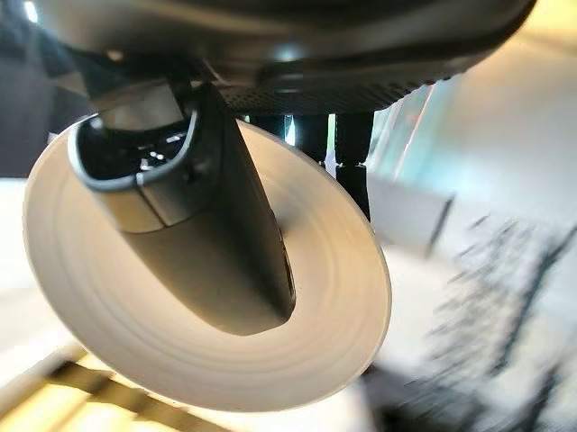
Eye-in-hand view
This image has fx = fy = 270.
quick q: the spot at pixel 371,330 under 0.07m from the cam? no
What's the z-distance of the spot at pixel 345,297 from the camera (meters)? Maybe 0.128m.
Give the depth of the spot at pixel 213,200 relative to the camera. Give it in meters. Maybe 0.056m.
